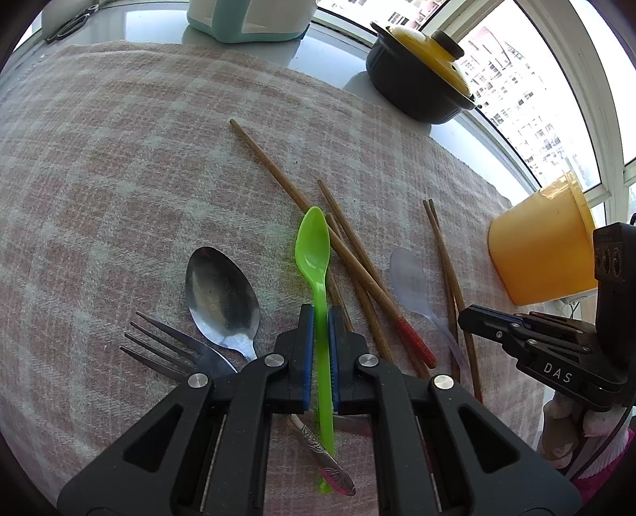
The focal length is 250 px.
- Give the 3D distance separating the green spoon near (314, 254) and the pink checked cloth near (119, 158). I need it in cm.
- 13.8 cm
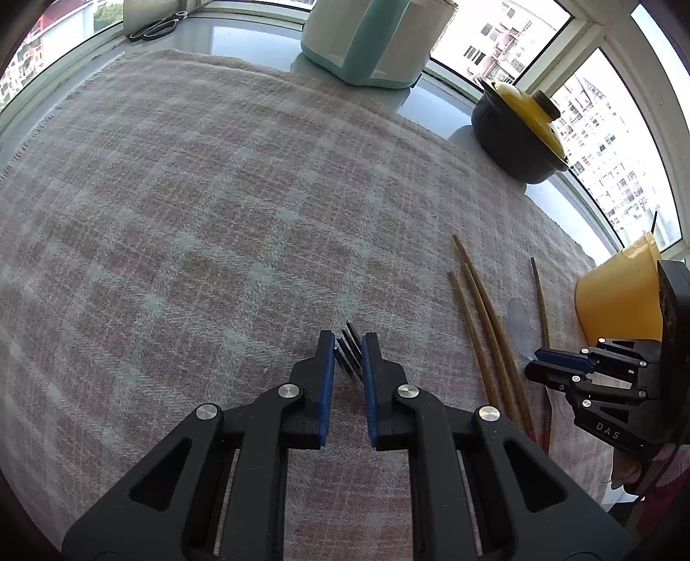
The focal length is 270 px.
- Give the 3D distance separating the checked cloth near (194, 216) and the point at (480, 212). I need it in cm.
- 23.4 cm
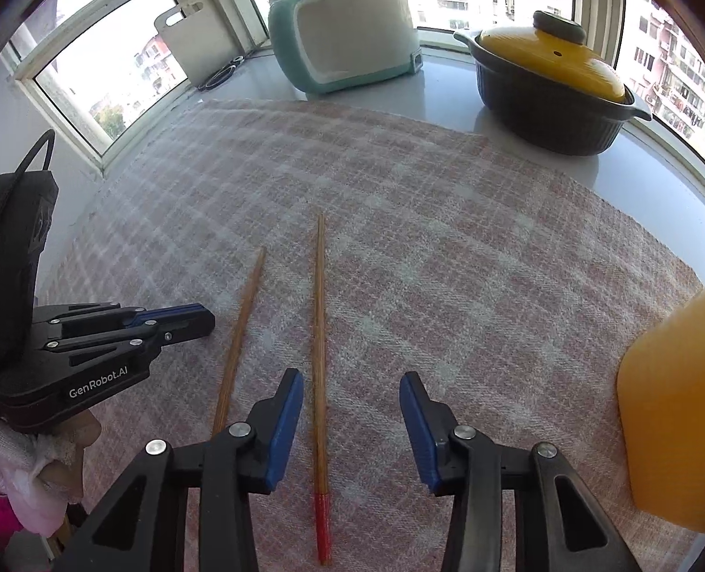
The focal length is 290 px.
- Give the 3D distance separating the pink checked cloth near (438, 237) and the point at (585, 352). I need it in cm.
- 11.6 cm
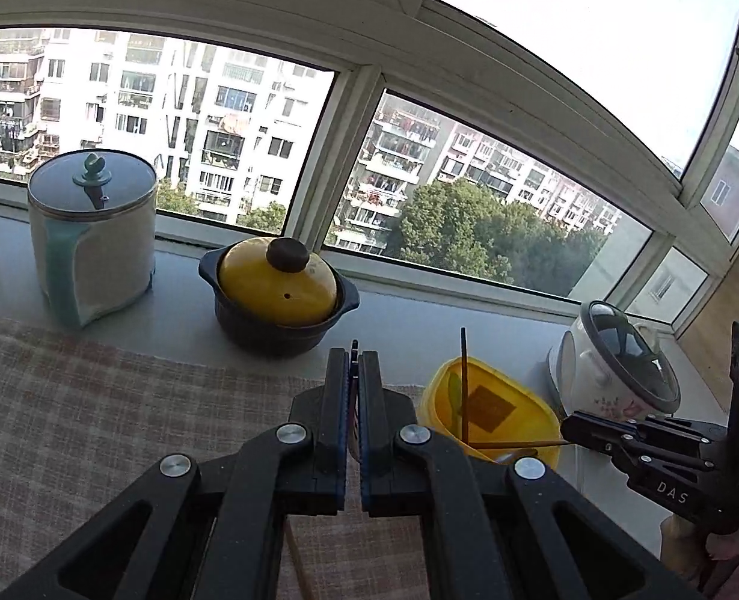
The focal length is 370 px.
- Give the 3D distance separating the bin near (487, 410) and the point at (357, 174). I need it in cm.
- 38.7 cm
